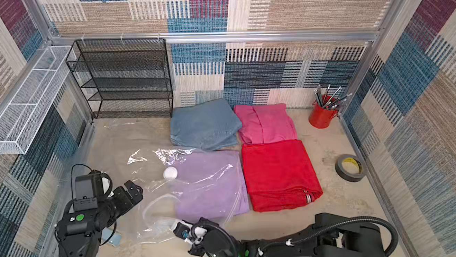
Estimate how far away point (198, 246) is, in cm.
68.7
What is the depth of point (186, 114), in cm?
114.8
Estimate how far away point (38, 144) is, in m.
0.89
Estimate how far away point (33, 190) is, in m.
0.86
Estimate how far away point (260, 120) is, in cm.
111.3
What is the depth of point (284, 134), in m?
1.07
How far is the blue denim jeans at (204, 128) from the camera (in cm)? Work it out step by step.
True size: about 29.5 cm
Edge pixels: (170, 137), (238, 118)
Apparent size = sqrt((238 - 170)^2 + (137 - 118)^2) = 71 px
Focal length: about 260 px
Distance from the camera = focal length * true size / apparent size = 260 * 29.5 / 71 = 108.0 cm
